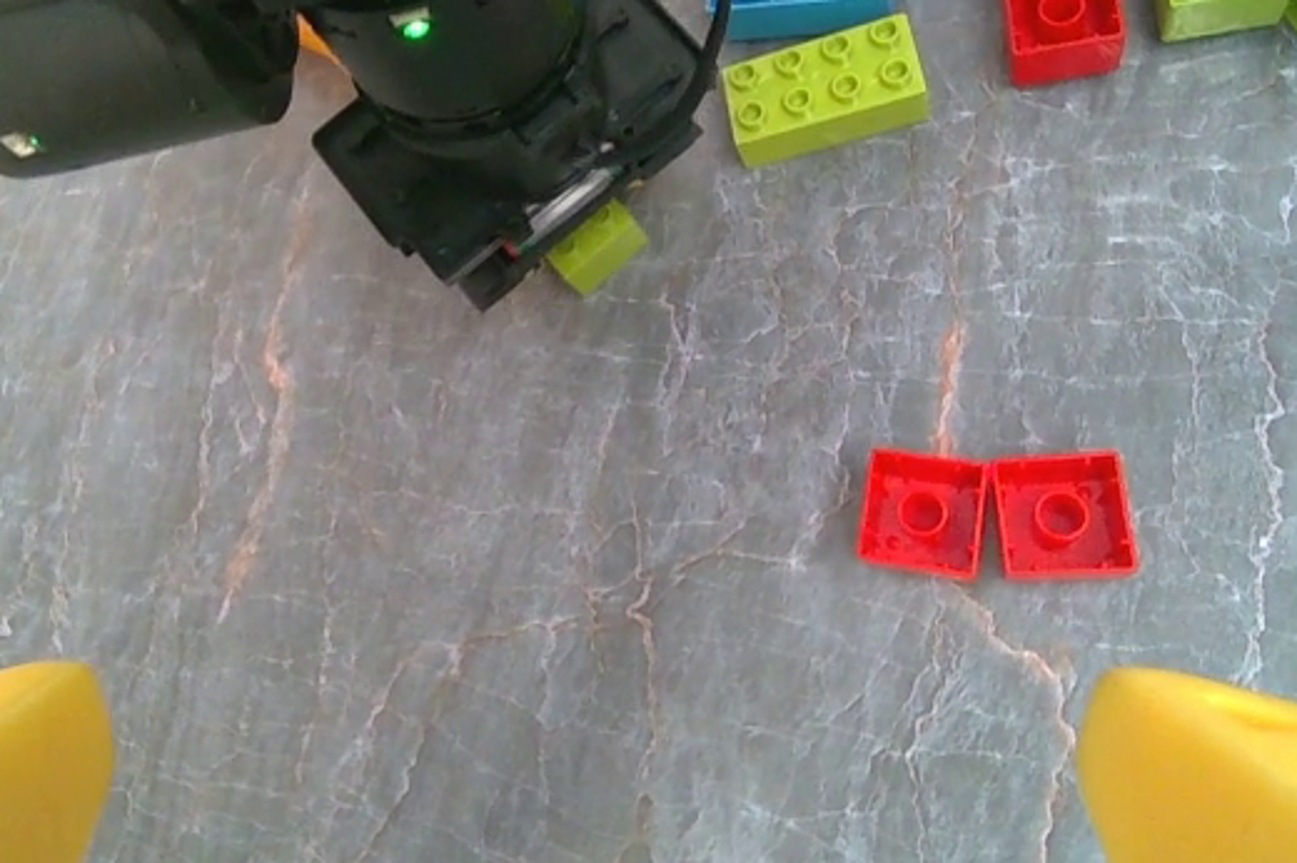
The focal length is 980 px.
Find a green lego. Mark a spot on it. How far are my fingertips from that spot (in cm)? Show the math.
Where the fingertips would meet: at (591, 709), depth ≈ 9.4 cm
Green lego: at (826, 93), depth ≈ 32.8 cm
Ahead = object depth - fingertip depth = 32.8 - 9.4 = 23.4 cm
Right of the fingertips ≈ 8.2 cm
Down from the fingertips ≈ -11.9 cm
Total distance = √(ahead² + right² + down²) = √(23.4² + 8.2² + (-11.9)²) = 27.5 cm
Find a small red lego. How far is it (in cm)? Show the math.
Position in the image: (926, 500)
Opposite edges: (863, 504), (981, 523)
Span in the image = √((981 - 863)² + (523 - 504)²) = 120 px
Real span ≈ 3.2 cm
Depth = focal length × real span / span in the image = 980 × 3.2 / 120 = 26.1 cm
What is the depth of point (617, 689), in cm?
31.1
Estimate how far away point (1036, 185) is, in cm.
31.1
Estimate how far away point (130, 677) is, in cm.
38.2
